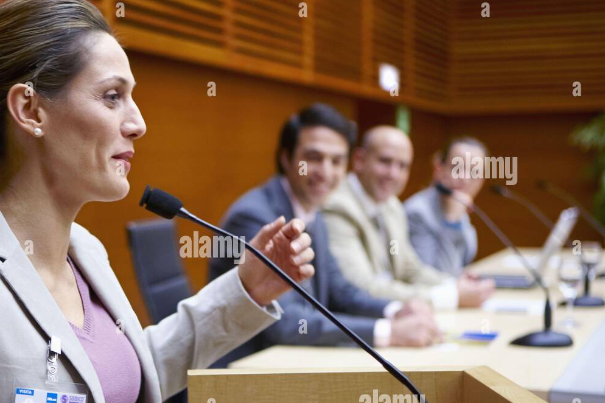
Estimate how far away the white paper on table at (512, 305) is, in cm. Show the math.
Endpoints: (484, 304), (543, 308)
Actual span ~ 25.9 cm
Span in pixels = sqrt((543 - 484)**2 + (308 - 304)**2) = 59 px
Focal length ~ 800 px
Depth = focal length * actual span / span in pixels = 800 * 25.9 / 59 = 351.2 cm
